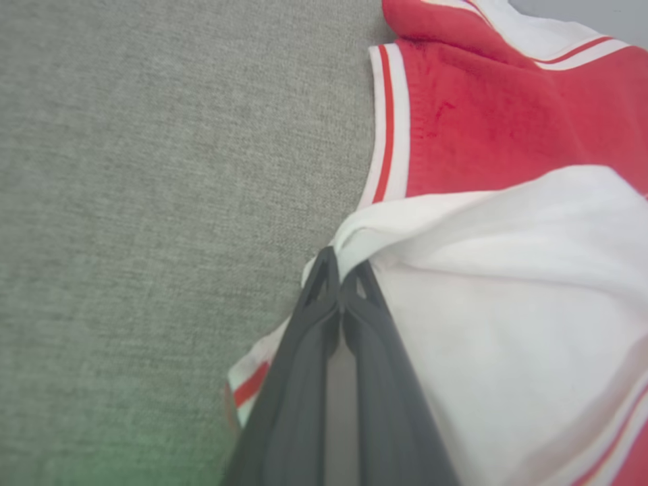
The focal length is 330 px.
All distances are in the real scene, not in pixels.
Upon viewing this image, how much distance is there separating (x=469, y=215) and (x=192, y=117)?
0.339ft

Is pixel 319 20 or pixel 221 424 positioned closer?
pixel 221 424

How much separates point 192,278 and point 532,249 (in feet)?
0.373

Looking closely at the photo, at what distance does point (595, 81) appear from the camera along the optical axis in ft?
0.573

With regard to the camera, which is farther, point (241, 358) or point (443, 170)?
point (443, 170)

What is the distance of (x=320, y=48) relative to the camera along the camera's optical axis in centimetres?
14.7

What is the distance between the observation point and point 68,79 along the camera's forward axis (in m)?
0.115

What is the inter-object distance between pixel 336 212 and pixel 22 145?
9.8 centimetres

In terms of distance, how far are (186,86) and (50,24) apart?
56 millimetres

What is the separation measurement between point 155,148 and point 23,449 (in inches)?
3.39

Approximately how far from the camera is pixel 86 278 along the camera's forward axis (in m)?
0.093

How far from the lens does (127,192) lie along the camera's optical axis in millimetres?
104

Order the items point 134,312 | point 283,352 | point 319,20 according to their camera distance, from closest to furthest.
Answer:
point 283,352, point 134,312, point 319,20

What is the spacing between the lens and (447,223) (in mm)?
110

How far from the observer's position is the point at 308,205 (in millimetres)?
115

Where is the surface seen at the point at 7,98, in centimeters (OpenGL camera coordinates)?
(-10.1, 4.6, -10.8)

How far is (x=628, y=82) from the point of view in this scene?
178mm

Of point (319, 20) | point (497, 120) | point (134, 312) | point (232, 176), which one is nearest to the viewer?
point (134, 312)

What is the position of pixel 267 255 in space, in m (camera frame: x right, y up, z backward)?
(-0.018, -0.004, -0.106)

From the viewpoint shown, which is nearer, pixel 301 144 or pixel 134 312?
pixel 134 312

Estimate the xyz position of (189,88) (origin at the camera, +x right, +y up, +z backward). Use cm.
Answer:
(-4.9, 5.7, -12.3)

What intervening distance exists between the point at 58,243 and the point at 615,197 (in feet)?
0.624

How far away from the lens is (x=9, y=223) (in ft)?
0.309
